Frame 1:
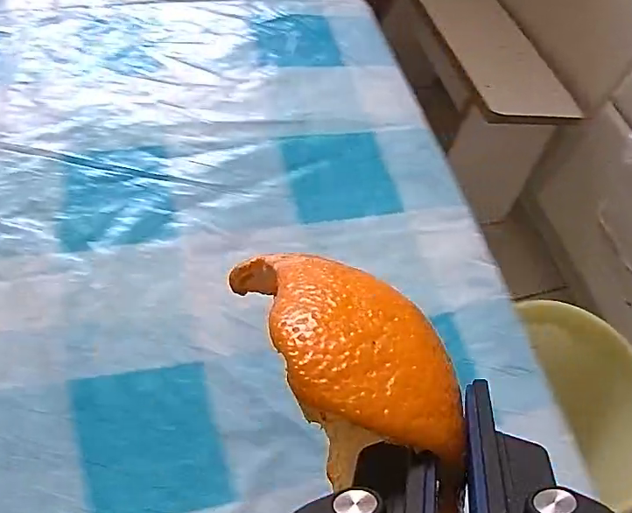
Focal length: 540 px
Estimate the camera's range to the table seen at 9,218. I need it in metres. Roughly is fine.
Approximately 0.22 m.
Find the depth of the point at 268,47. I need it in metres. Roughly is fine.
It's 0.32 m away.
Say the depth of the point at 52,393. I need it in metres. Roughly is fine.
About 0.18 m.
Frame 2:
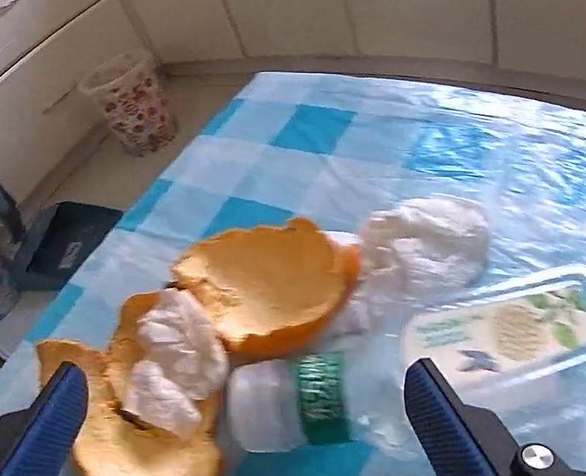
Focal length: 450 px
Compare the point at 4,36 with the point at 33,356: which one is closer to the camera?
The point at 33,356 is closer to the camera.
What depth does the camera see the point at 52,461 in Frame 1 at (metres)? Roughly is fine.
0.17 m from the camera.
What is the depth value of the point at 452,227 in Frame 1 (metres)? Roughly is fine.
Estimated at 0.27 m.
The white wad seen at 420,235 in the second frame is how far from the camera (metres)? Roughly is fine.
About 0.24 m.
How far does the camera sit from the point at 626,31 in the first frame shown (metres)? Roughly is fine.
I'd say 0.59 m.
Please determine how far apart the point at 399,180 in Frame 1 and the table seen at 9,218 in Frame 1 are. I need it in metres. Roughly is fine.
Roughly 0.20 m in a straight line.
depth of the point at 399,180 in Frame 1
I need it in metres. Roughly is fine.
Depth: 0.28 m.
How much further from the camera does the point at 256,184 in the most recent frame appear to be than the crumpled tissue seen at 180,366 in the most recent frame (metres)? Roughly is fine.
0.12 m farther.
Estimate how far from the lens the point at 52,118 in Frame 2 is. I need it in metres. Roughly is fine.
I'd say 1.13 m.
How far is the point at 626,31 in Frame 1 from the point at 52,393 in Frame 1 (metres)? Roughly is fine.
About 0.74 m apart.
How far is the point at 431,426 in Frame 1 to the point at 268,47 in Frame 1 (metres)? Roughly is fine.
That's roughly 0.28 m.
